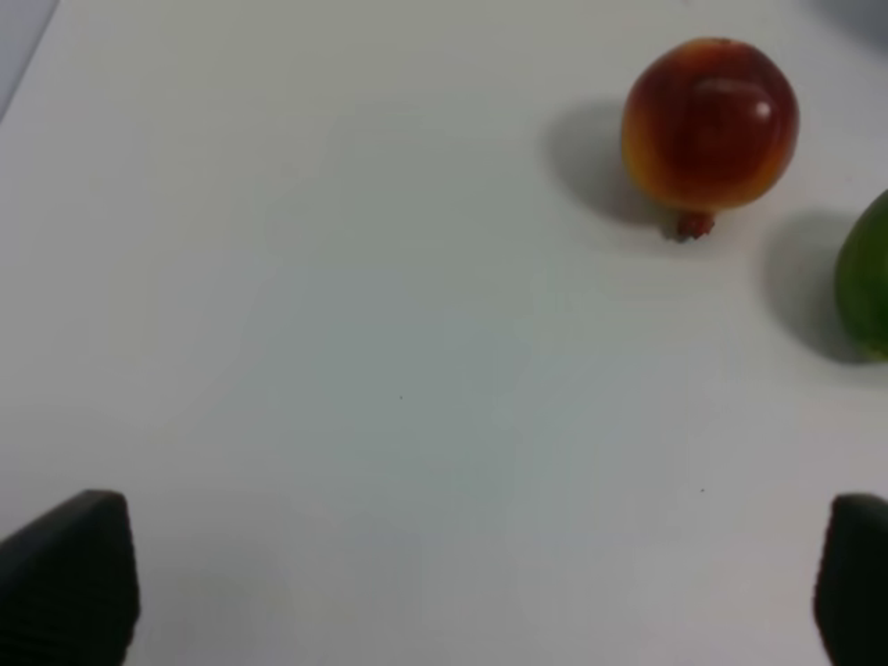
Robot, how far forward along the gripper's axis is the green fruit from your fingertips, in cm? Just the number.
24.0
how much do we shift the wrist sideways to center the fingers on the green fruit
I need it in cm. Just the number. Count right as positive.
17.3
